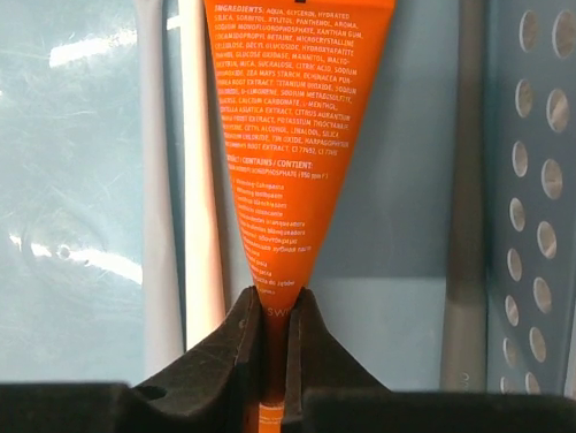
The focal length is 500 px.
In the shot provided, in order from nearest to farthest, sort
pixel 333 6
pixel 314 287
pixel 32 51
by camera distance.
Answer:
1. pixel 333 6
2. pixel 32 51
3. pixel 314 287

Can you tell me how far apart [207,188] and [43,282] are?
0.068 metres

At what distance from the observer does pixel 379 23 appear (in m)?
0.119

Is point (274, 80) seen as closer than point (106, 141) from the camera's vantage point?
Yes

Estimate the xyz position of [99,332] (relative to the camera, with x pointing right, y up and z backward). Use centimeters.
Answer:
(-6.5, -4.0, -17.2)

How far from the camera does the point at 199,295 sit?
0.158 m

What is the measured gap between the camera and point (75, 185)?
15.3 centimetres

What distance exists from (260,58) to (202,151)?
37 mm

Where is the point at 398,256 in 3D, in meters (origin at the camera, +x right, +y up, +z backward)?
(0.035, -0.012, -0.155)

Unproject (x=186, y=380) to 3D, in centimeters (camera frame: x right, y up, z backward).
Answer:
(-1.6, -2.6, -7.8)

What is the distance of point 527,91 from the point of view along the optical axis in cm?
11.6

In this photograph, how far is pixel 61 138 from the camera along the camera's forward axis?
0.484 feet

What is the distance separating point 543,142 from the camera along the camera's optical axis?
0.112 metres

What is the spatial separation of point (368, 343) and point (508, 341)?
0.048m

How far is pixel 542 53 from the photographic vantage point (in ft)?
0.360

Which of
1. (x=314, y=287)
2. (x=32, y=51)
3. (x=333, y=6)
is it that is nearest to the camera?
(x=333, y=6)

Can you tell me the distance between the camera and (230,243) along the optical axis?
0.508 ft

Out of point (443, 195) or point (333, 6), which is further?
point (443, 195)

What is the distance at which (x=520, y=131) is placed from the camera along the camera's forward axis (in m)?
0.121

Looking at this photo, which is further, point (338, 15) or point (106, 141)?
point (106, 141)

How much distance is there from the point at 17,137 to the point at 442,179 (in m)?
0.125

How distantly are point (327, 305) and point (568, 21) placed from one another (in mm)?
103

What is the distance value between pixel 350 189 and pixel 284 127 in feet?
0.122
